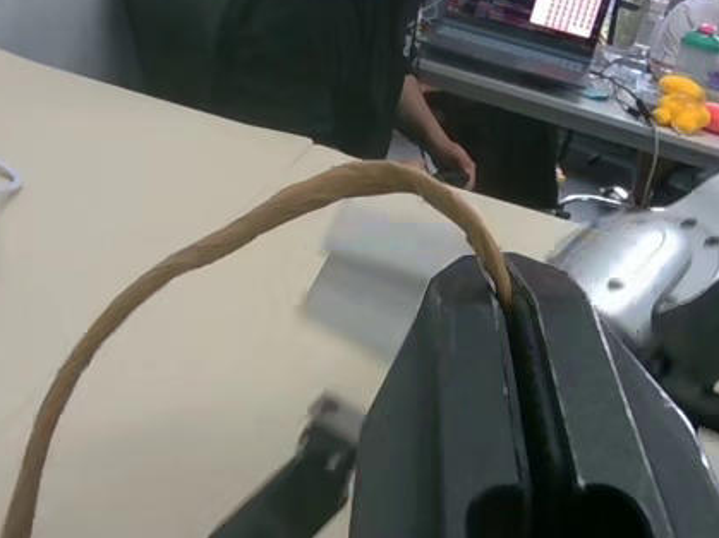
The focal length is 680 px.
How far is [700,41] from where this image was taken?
47.65 inches

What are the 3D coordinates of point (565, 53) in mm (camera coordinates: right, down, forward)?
(377, -395, 1185)

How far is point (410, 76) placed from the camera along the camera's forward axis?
1.085m

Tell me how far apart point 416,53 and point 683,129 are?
1.503ft

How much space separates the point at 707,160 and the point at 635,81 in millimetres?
278

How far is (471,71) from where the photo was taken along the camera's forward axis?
112.5cm

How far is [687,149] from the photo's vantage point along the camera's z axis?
1020 mm

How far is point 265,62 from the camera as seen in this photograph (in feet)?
2.717

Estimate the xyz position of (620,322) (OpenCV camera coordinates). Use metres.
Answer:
(0.077, 0.016, 0.195)

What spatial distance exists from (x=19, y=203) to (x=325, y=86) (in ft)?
1.438

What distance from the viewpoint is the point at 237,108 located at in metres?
0.830

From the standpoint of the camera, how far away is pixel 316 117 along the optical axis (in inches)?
32.71

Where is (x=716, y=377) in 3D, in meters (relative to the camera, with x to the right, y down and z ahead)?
(0.113, 0.035, 0.206)

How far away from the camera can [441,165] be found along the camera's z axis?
1.113 metres

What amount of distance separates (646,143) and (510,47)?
31.0cm

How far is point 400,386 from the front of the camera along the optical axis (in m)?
0.071

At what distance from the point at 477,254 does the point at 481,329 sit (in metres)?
0.015
